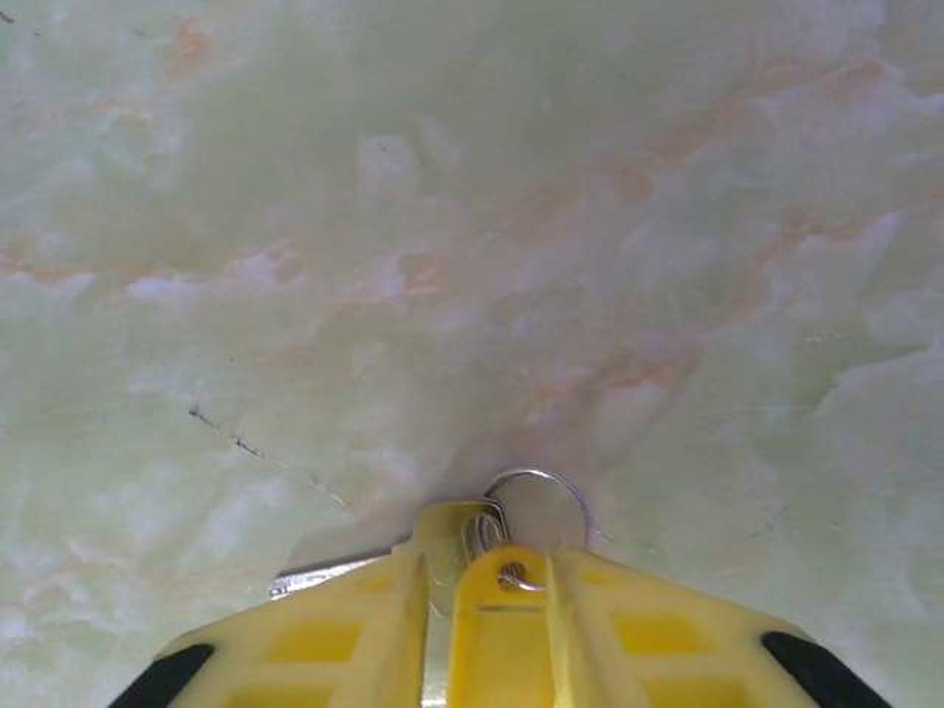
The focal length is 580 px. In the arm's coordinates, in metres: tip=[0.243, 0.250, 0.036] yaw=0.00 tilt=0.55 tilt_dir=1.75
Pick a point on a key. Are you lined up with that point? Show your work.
Key: pixel (441, 534)
Spot straight below the gripper: (499, 545)
Gap right in the picture ≈ -0.012 m
Gap up in the picture ≈ 0.002 m
Picture right, in the arm's axes = (cos(yaw), sin(yaw)) = (cos(0.00), sin(0.00)) = (1.000, 0.000)
Picture up, in the arm's axes = (-sin(yaw), cos(yaw)) = (0.000, 1.000)
Move = gap right · picture right + gap up · picture up = -0.012 · (1.000, 0.000) + 0.002 · (0.000, 1.000) = (-0.012, 0.002) m
New position = tip + move = (0.243, 0.250) + (-0.012, 0.002) = (0.231, 0.252) m
Distance to move = √((-0.012)² + 0.002²) = 0.012 m
Lined up (within 0.02 m)? 0.012 < 0.02, so yes
